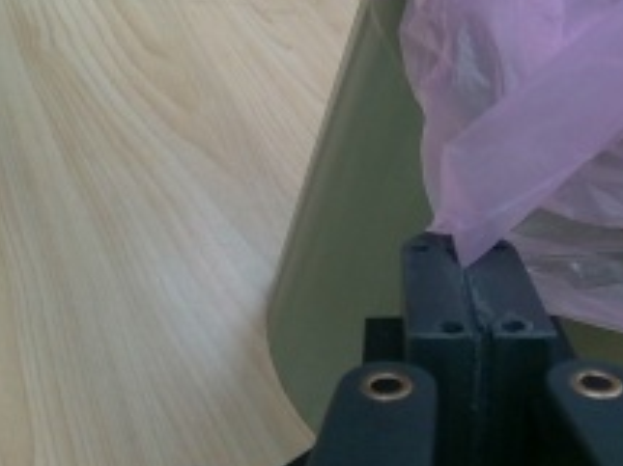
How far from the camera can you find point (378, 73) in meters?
0.184

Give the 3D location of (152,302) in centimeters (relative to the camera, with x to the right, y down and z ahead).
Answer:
(-7.0, 3.1, 29.6)

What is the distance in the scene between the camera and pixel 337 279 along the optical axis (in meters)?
0.227

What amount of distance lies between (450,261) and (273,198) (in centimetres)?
27.2

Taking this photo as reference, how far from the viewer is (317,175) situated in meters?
0.233

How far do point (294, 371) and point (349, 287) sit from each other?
0.217 ft

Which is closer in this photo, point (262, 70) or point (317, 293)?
point (317, 293)

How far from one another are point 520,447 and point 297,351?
0.642ft

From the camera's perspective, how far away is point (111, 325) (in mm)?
282

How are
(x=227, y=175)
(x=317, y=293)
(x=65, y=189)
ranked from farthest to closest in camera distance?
1. (x=227, y=175)
2. (x=65, y=189)
3. (x=317, y=293)

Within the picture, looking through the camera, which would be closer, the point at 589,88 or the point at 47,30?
the point at 589,88

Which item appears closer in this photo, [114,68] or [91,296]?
[91,296]

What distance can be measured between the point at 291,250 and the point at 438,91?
6.11 inches

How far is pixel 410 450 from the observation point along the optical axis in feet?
0.192

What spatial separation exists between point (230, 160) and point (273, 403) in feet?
0.499

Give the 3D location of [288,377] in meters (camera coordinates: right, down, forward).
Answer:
(-0.009, 0.063, 0.279)

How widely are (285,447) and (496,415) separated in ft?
0.679

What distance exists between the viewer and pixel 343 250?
22.0 cm

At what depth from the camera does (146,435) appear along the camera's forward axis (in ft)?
0.837

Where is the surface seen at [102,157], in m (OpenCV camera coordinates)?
(-0.106, -0.039, 0.343)

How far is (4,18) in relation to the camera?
0.392m

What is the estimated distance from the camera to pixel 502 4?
0.345 ft

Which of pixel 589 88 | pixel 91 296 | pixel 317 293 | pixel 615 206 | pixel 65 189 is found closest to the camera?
pixel 589 88
